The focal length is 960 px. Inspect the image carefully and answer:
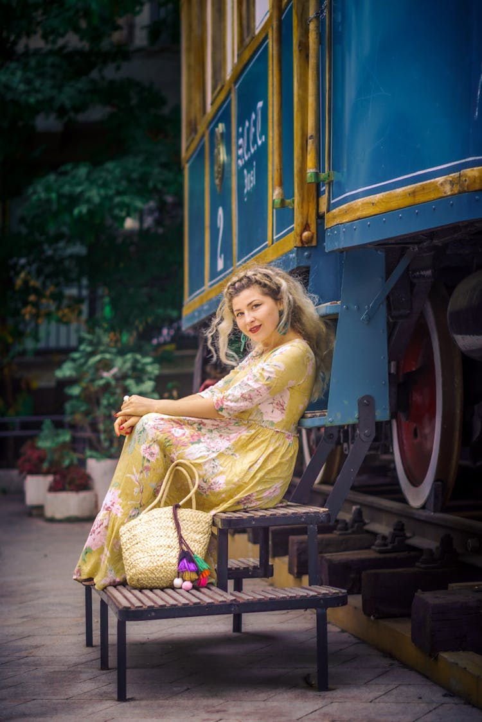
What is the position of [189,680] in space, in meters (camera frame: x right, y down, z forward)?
(-0.18, 1.11, 3.34)

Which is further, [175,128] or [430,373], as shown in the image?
[175,128]

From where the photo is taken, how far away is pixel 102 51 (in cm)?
1194

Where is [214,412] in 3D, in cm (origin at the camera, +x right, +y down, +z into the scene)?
(-10, 19, 353)

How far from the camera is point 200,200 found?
7.03 metres

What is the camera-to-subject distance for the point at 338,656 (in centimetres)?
366

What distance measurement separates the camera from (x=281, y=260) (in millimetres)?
4094

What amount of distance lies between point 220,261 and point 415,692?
3.49 m

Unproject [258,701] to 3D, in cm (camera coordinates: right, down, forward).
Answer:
(6, 108, 307)

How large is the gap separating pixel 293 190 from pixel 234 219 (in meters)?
1.42

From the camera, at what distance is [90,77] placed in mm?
11852

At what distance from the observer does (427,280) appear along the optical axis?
3924 mm

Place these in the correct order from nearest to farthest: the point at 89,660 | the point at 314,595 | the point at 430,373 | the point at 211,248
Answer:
the point at 314,595
the point at 89,660
the point at 430,373
the point at 211,248

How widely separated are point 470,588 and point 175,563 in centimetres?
108

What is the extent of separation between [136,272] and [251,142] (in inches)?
266

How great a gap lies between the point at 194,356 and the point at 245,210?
8.44 metres

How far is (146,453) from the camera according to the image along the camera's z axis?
3400mm

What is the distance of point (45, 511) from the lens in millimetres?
9617

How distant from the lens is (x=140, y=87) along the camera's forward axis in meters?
11.9

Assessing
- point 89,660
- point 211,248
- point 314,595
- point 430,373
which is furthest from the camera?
point 211,248

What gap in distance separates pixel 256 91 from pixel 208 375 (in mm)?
3288

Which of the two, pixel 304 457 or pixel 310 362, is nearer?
pixel 310 362

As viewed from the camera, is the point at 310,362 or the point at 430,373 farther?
the point at 430,373
